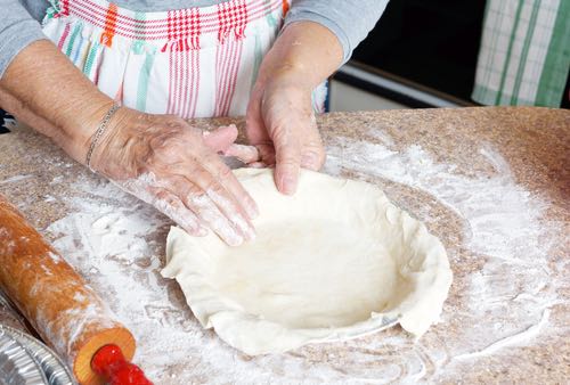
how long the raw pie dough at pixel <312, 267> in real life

Around 246 mm long.

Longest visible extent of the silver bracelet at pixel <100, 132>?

It's 64 mm long.

